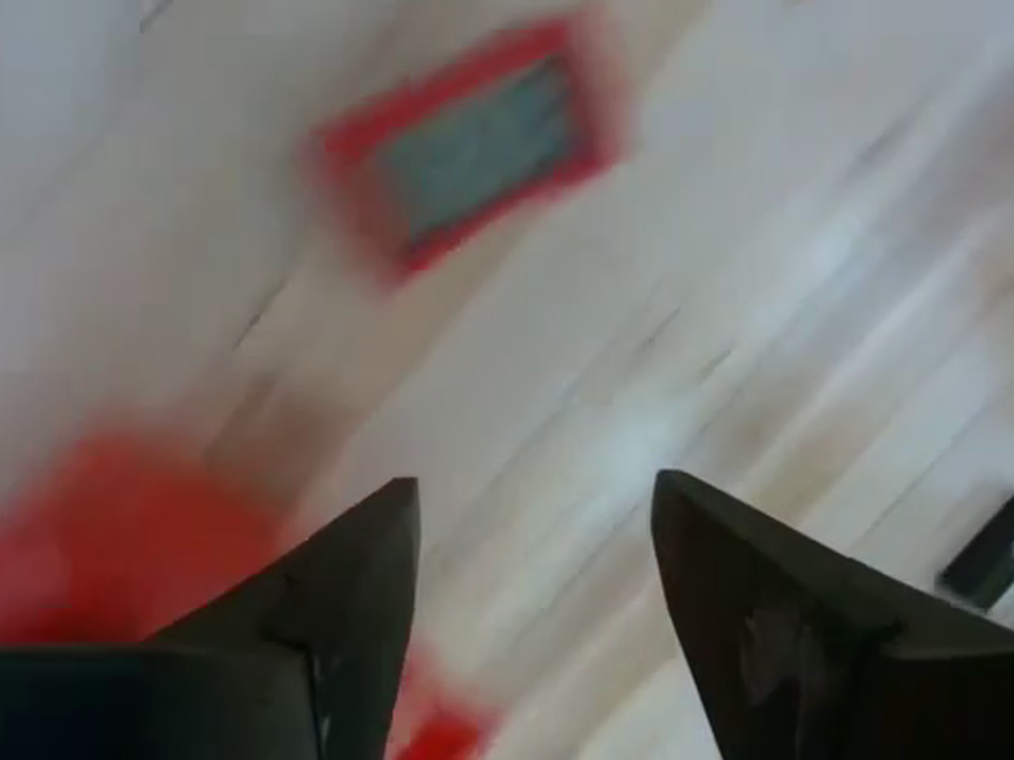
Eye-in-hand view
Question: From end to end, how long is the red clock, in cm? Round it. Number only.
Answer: 7

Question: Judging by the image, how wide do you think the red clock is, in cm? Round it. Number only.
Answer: 3

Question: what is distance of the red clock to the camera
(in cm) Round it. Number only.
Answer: 15

